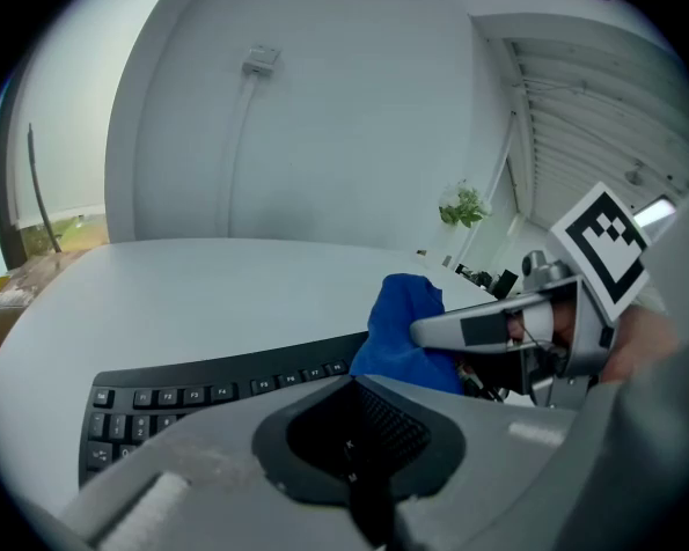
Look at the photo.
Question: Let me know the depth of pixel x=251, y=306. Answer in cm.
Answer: It's 20.5 cm away.

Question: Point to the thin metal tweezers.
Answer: I can't see the thin metal tweezers here.

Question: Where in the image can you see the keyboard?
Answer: x=204, y=391

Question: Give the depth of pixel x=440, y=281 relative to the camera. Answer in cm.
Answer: Around 49.7 cm.

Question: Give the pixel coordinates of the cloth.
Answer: x=402, y=328

